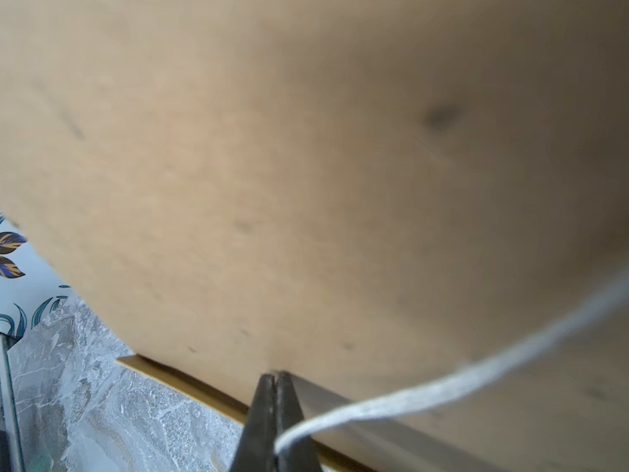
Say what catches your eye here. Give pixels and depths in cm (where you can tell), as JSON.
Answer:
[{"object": "file bag", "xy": [323, 152], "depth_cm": 4.1}, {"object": "white string", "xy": [498, 366]}]

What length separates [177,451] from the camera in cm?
29.1

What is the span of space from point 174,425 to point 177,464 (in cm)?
3.5

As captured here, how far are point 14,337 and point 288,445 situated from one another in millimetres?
706

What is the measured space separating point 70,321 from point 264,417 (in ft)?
1.814

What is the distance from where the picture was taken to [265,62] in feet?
0.116

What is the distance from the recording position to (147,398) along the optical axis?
1.090ft

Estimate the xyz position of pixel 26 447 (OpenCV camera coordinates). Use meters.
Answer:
(-0.360, 0.247, 0.323)

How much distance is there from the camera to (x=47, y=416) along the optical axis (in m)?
0.343

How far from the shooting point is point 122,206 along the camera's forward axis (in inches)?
2.34

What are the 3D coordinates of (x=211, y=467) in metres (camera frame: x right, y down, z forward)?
(-0.102, 0.210, 0.277)

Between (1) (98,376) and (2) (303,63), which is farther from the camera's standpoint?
(1) (98,376)

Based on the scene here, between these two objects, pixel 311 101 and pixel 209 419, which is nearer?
pixel 311 101

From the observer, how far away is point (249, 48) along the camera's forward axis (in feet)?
0.113

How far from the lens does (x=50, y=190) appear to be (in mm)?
66

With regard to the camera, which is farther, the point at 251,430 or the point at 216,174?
the point at 251,430

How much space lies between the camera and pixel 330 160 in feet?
0.135
